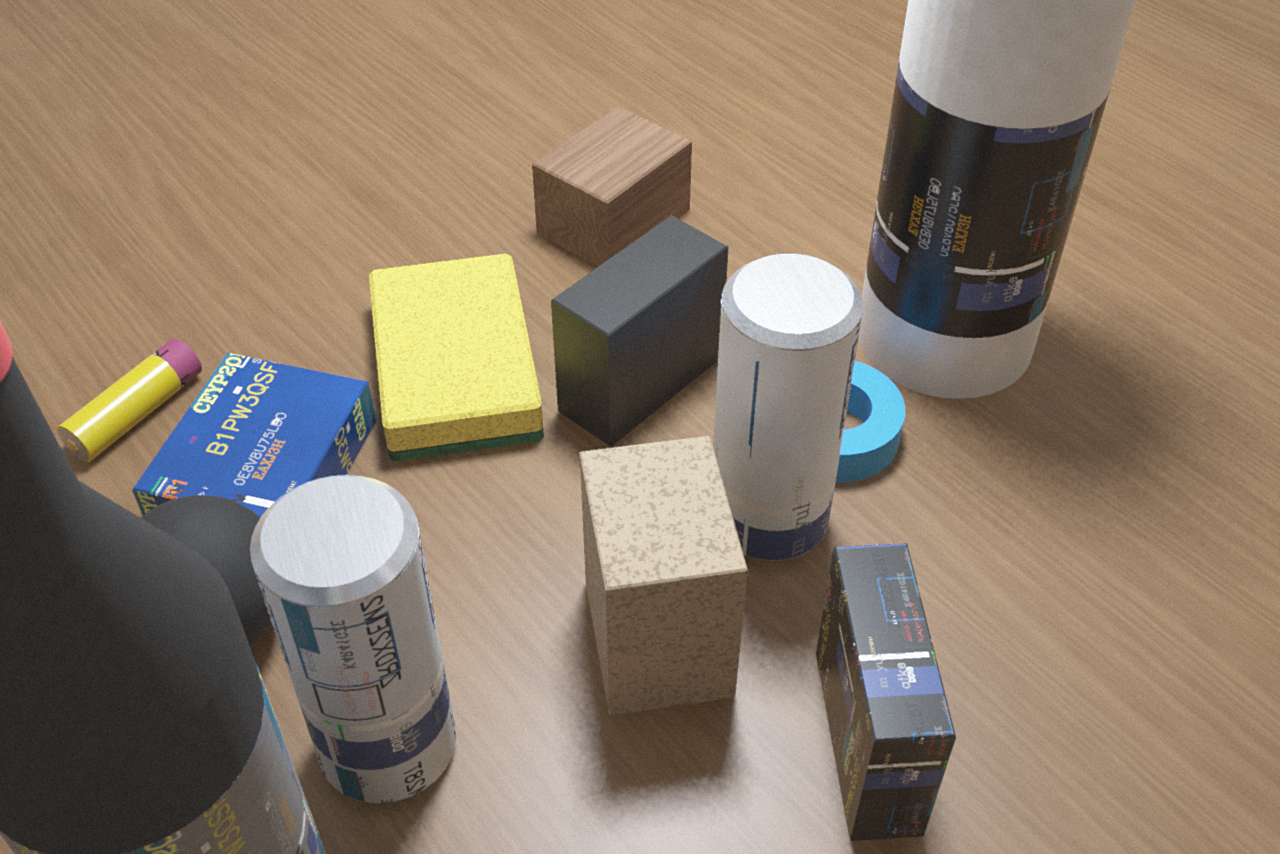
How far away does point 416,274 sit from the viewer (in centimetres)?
68.5

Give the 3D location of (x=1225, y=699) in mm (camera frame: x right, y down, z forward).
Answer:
(234, 109, 547)

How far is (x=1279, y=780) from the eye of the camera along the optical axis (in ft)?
1.714

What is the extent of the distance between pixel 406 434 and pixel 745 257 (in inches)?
8.63

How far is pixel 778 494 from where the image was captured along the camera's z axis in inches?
21.90

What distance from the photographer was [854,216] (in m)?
0.758

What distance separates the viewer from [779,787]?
0.520m

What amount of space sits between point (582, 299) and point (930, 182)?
0.517ft

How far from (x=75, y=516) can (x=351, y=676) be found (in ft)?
0.535

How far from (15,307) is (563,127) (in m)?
0.320

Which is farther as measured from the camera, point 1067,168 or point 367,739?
point 1067,168

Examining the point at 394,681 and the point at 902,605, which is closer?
the point at 394,681

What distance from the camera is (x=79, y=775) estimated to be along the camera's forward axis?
0.316 metres

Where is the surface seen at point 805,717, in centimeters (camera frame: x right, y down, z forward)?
(6.5, 11.5, 54.1)

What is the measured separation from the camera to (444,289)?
67.8cm

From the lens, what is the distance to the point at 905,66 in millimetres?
570

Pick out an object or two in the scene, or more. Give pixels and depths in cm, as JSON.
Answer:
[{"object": "box", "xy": [260, 435], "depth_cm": 60.5}]

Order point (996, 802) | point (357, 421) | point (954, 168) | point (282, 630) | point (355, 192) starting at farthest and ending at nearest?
point (355, 192) → point (357, 421) → point (954, 168) → point (996, 802) → point (282, 630)
